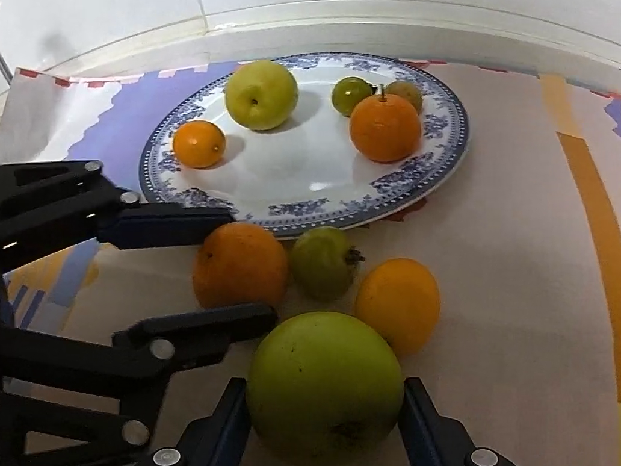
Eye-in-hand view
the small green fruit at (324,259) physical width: 0.026 m
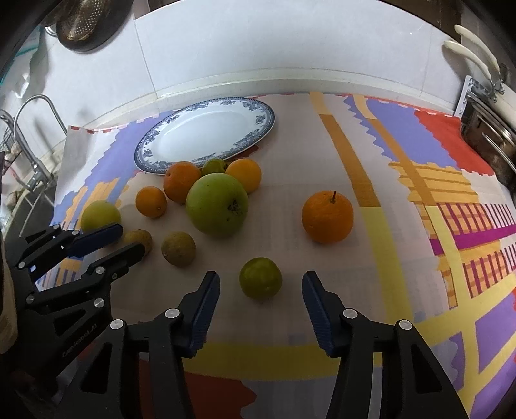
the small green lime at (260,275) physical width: 0.027 m
